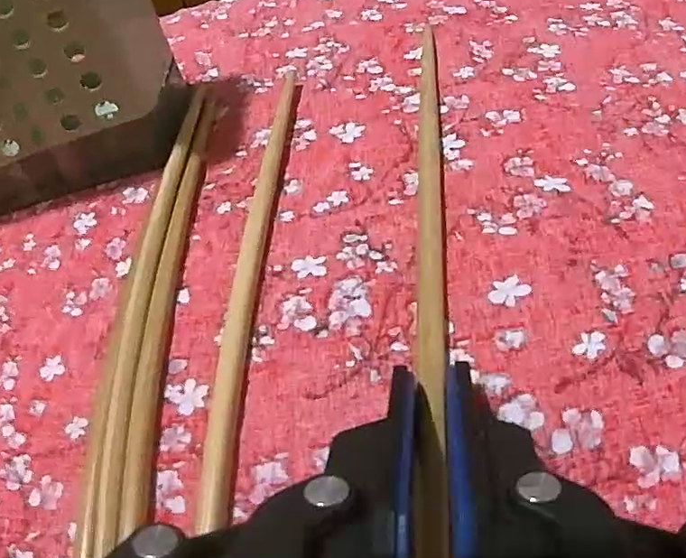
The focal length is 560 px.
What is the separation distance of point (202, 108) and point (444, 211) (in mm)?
123

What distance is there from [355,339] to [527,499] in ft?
0.257

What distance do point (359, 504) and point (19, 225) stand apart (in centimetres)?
21.5

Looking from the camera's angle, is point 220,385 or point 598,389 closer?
point 598,389

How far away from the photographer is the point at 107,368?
15.8 cm

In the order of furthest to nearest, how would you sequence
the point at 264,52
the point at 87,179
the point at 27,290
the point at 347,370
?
the point at 264,52, the point at 87,179, the point at 27,290, the point at 347,370

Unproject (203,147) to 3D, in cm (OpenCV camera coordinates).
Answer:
(-5.7, -5.1, 21.3)

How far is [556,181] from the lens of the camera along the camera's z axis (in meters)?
0.164

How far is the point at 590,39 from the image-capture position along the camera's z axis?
0.210 m

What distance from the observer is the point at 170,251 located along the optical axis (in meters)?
0.177

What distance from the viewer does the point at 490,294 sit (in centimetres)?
14.3

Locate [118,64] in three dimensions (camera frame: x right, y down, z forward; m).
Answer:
(-0.085, -0.076, 0.182)

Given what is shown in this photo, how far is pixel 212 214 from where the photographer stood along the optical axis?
0.627 ft

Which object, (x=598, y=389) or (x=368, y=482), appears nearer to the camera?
(x=368, y=482)

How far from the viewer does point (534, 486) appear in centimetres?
7.5

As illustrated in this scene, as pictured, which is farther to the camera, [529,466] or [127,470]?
[127,470]

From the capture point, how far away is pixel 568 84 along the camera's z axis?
0.193m

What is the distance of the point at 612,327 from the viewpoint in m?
0.128

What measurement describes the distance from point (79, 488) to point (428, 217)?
0.427ft

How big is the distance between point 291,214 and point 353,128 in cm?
4.6

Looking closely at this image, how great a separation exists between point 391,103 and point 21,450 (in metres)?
0.182

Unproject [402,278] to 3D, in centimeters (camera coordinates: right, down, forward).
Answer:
(1.6, 0.0, 15.4)

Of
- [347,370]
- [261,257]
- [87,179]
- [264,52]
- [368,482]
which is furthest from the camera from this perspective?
[264,52]
